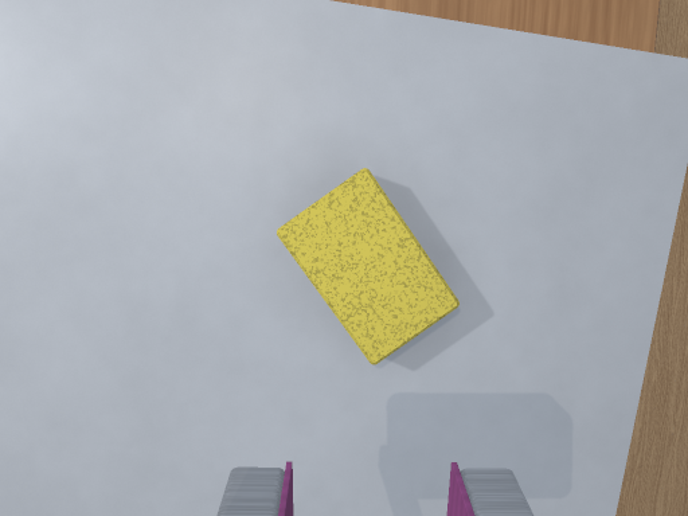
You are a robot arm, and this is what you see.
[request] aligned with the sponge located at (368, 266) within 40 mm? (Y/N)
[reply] Y
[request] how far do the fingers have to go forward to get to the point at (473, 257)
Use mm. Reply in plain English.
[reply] The along-axis distance from the fingertips to the point at (473, 257) works out to 222 mm.
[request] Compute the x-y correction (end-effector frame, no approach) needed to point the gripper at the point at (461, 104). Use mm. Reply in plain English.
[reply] You point straight at the point at (461, 104) after moving 67 mm right and 72 mm up.
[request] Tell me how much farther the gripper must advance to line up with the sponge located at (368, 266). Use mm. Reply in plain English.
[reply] Looking down the gripper's axis, the fingertips are behind the sponge located at (368, 266) by 191 mm.
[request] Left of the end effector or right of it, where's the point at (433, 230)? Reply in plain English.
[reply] Measured against the claw, the point at (433, 230) lies right.
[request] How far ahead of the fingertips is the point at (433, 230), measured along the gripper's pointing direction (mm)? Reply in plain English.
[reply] Projected onto the approach axis, the distance from the fingertips to the point at (433, 230) comes to 223 mm.
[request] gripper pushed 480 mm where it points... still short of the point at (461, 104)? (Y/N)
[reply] N
